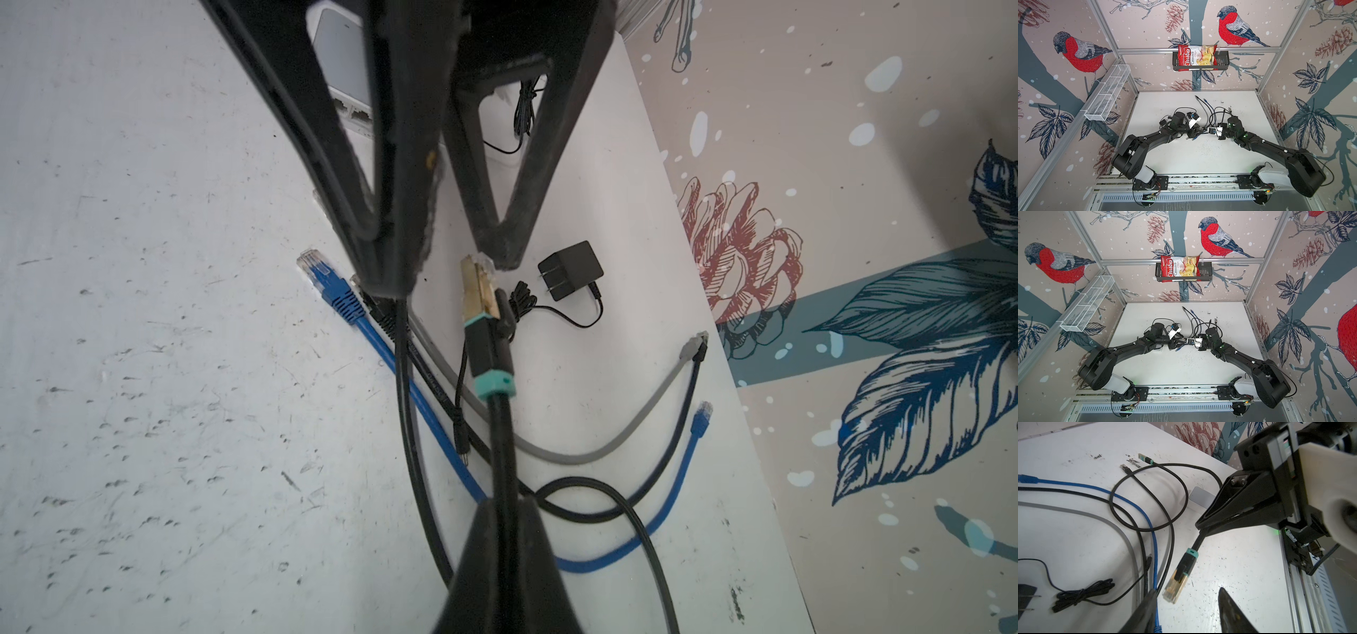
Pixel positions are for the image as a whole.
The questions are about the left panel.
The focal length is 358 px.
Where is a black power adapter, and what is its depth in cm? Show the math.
Pixel: (569, 268)
Edge pixels: (559, 250), (580, 288)
Size in the image = sqrt((580 - 559)^2 + (288 - 250)^2) = 43 px
Real size: about 3.4 cm
Distance from the camera = focal length * real size / size in the image = 358 * 3.4 / 43 = 28.3 cm
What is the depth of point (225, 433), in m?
0.157
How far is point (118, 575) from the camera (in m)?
0.128
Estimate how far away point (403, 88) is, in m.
0.061
